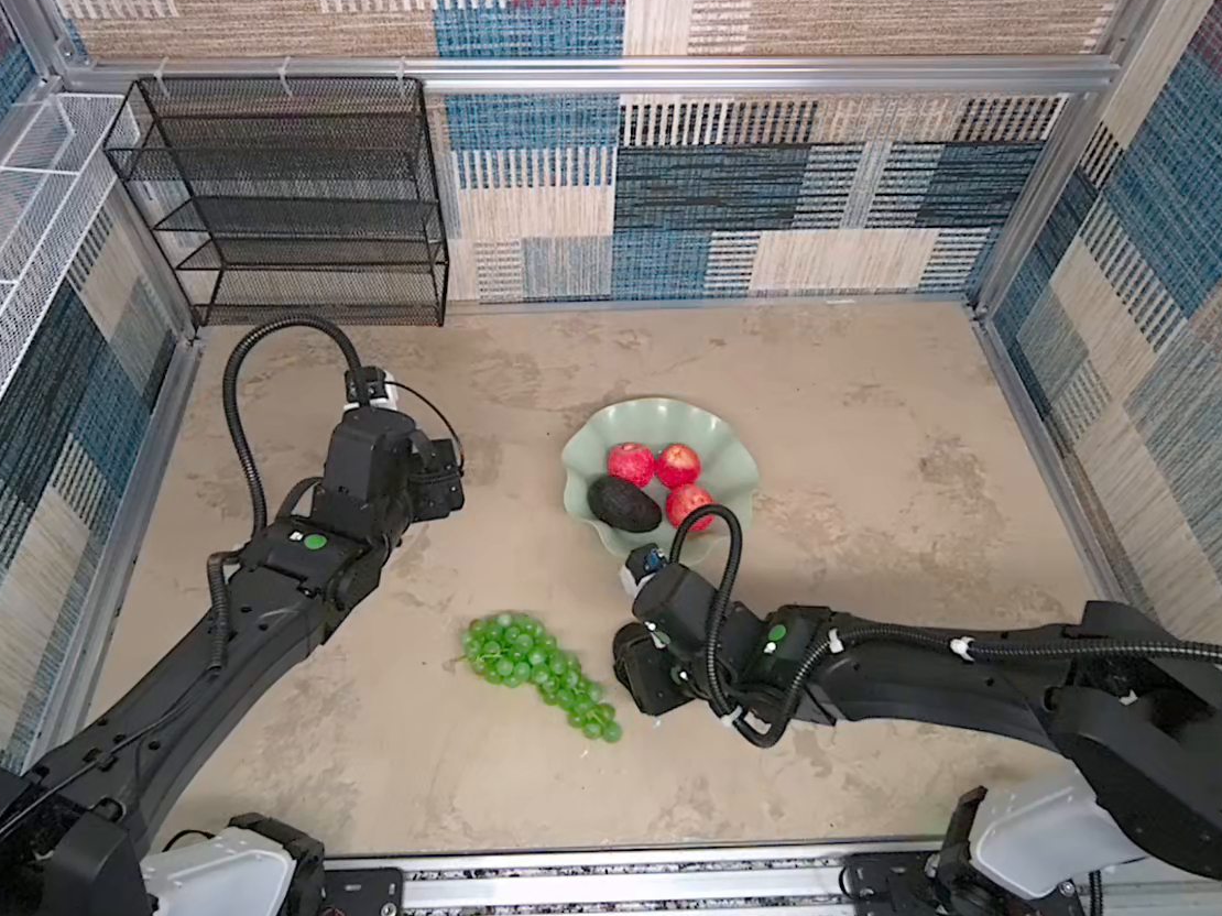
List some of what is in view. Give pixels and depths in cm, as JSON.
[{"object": "black wire mesh shelf", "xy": [270, 200], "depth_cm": 112.1}]
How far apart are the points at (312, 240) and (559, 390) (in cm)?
40.7
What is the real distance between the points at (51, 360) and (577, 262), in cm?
67.9
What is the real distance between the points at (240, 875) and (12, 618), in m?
0.454
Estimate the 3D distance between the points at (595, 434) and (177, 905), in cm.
63.6
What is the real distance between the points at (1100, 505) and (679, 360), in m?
0.552
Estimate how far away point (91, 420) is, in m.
1.026
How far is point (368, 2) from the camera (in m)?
0.915
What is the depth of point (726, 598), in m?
0.675
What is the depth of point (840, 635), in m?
0.603
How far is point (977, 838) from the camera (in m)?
0.635
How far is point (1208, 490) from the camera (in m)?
0.859
